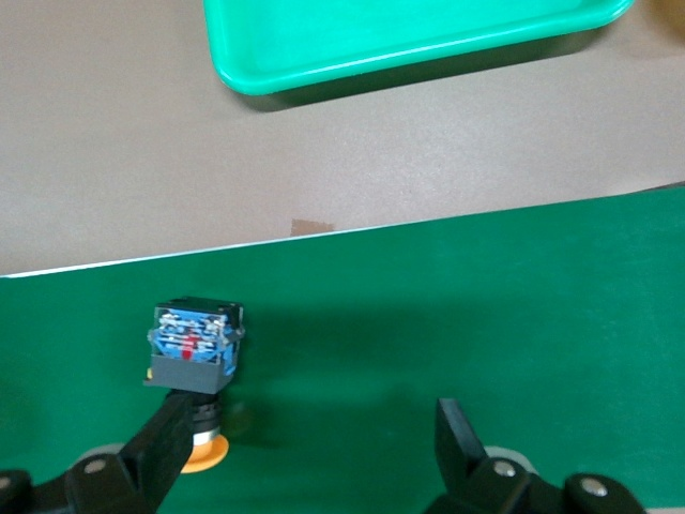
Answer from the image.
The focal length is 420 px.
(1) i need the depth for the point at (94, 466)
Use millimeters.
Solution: 104 millimeters.
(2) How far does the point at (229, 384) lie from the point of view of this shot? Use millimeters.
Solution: 214 millimeters.
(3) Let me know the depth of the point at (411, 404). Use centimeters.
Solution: 20.4 centimeters.
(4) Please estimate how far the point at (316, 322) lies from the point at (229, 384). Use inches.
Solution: 2.2 inches.
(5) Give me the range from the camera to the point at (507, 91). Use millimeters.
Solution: 260 millimeters.
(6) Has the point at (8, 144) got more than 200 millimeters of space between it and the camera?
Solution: Yes.
